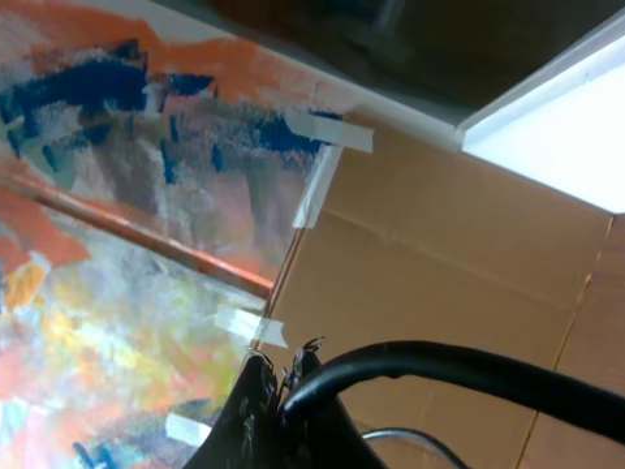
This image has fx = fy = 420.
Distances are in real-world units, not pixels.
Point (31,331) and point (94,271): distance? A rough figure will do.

18cm

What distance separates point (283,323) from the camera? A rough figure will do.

88cm

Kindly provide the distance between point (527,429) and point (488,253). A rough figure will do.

37cm

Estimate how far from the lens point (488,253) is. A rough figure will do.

92cm

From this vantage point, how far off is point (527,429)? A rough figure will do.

91cm

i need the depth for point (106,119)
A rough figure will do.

86cm

